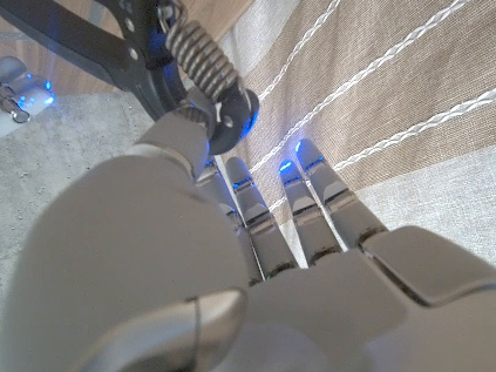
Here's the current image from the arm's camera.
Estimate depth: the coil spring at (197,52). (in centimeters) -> The depth is 10.0 centimeters.
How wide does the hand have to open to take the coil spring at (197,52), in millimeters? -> Somewhere near 15 millimeters.
